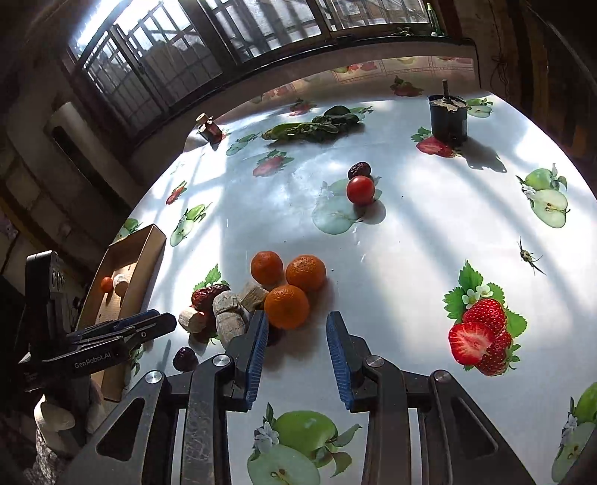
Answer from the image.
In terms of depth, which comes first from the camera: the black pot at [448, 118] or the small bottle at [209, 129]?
the black pot
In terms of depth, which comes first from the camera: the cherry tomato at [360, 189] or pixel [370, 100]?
the cherry tomato at [360, 189]
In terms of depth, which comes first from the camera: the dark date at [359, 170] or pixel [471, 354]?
pixel [471, 354]
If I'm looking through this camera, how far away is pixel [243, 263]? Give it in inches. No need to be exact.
approx. 10 in
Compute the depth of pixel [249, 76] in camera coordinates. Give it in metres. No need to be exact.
approx. 0.95 m
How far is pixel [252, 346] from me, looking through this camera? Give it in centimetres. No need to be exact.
approx. 9 cm
